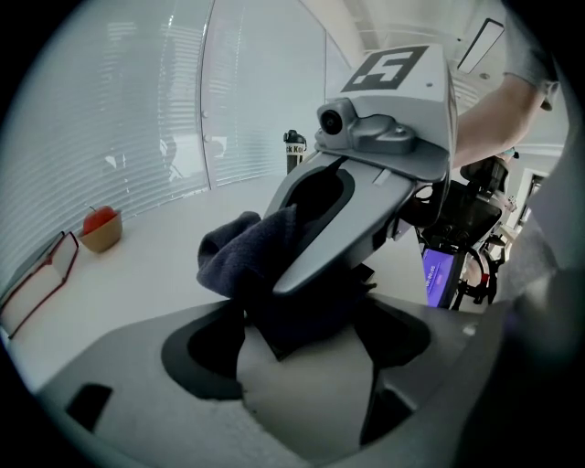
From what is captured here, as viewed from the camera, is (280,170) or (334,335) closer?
(334,335)

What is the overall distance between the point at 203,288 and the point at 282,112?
968mm

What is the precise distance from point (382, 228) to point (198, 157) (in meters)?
0.641

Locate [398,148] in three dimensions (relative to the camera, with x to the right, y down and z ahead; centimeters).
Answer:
(7.2, -5.9, 7.4)

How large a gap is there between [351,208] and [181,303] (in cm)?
17.4

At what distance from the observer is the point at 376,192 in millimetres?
82

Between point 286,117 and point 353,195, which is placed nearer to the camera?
point 353,195

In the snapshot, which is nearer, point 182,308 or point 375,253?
point 182,308

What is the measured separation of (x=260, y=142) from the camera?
63.9cm

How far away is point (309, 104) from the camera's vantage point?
834 mm

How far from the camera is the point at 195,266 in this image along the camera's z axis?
149 millimetres

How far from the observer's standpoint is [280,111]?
26.00 inches

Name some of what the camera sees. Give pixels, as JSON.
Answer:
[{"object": "dark cloth", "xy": [239, 252]}]

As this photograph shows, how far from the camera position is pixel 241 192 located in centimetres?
43.4

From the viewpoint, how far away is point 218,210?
30.1 centimetres

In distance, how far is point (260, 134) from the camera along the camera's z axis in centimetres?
61.8

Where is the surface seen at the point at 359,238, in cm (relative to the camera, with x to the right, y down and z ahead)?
(3.8, 0.3, 7.7)

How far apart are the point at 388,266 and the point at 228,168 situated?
67.7 centimetres
